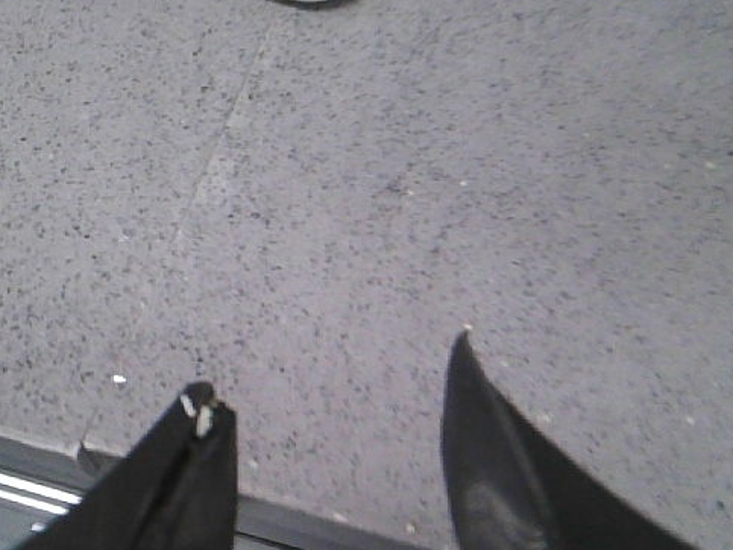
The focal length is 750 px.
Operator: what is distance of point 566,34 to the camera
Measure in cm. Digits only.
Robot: 39.5
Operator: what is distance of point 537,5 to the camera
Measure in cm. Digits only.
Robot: 40.2
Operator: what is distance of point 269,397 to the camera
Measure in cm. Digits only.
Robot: 28.7
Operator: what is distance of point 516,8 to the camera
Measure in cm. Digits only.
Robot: 39.9
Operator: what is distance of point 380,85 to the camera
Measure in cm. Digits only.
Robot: 36.3
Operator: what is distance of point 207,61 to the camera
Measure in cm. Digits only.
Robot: 35.5
